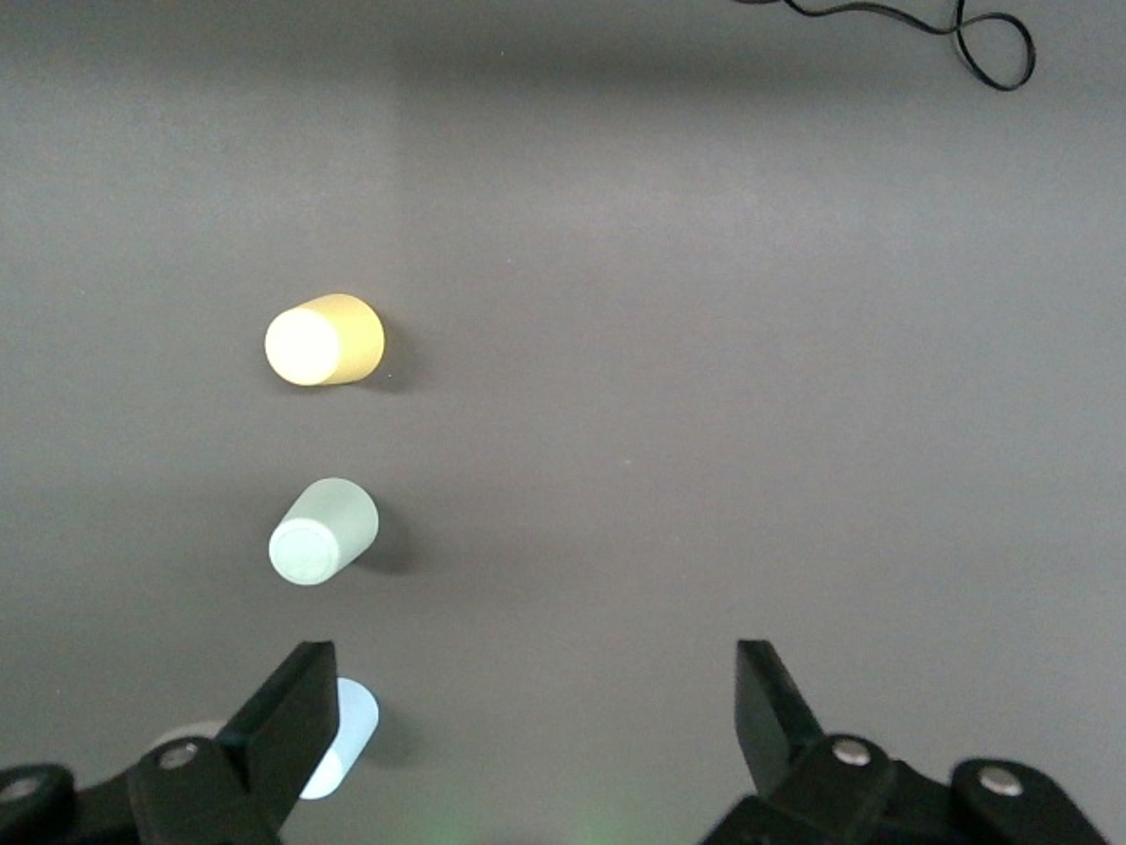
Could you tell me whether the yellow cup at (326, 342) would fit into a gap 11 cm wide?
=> Yes.
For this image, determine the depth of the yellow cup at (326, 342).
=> About 50.0 cm.
